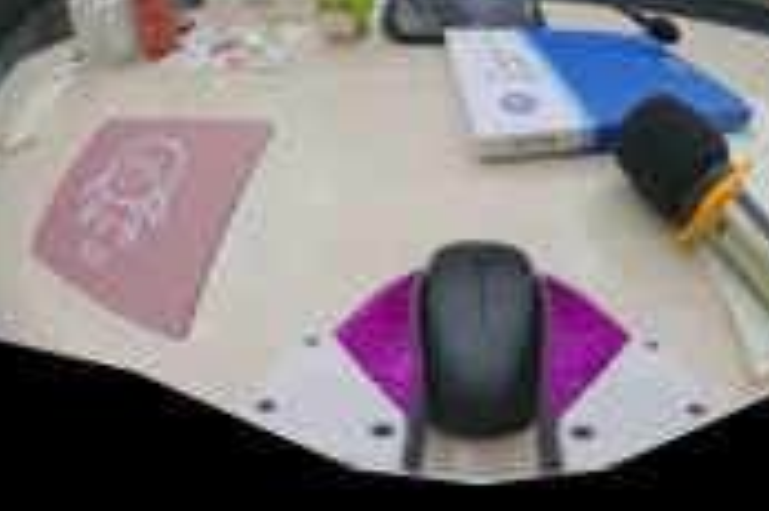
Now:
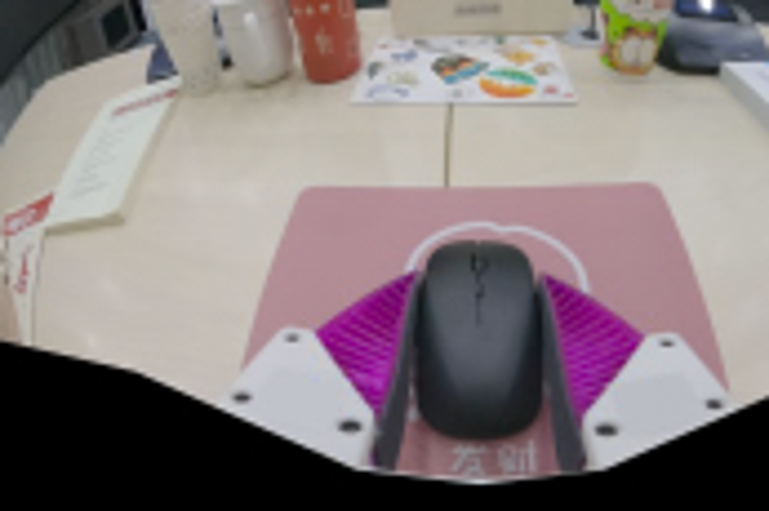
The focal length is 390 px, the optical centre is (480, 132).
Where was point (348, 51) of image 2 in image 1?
[163, 36]
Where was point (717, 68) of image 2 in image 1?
[442, 37]
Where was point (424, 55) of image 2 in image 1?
[215, 38]
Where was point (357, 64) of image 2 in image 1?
[174, 46]
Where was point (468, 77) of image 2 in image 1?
[226, 53]
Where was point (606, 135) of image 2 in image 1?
[273, 90]
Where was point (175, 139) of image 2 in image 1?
[72, 97]
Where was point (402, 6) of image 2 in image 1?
[212, 2]
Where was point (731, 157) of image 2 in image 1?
[372, 110]
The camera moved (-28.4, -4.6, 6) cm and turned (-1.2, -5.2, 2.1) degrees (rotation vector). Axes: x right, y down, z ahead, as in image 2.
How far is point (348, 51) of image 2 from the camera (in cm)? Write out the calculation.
In image 1: (163, 36)
Lens distortion: too large to triangulate
Depth ~ 37.7 cm
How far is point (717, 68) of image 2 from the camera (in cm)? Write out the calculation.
In image 1: (442, 37)
Lens distortion: too large to triangulate
Depth ~ 38.9 cm
